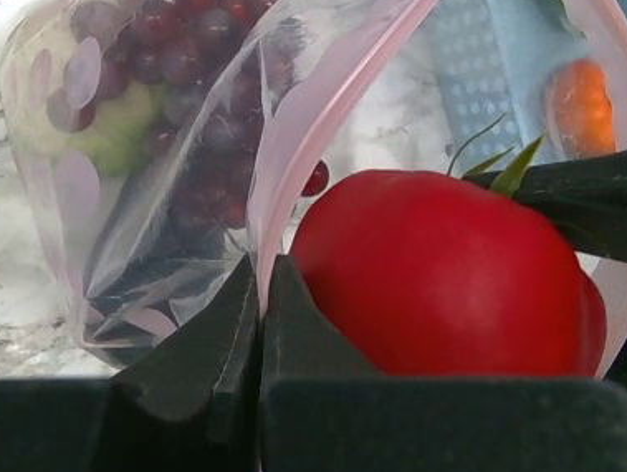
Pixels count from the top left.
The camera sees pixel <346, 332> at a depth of 5.3 inches.
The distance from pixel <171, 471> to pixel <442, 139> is 17.9 inches.
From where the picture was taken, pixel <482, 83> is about 16.6 inches away.
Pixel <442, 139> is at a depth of 18.9 inches.
